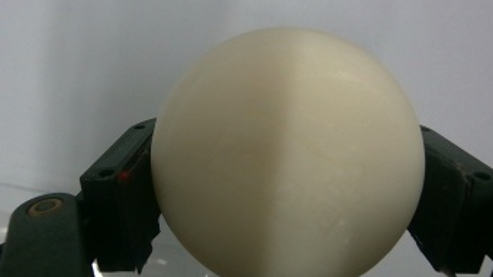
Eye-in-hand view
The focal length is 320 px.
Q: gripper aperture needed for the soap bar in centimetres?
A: 6.0 centimetres wide.
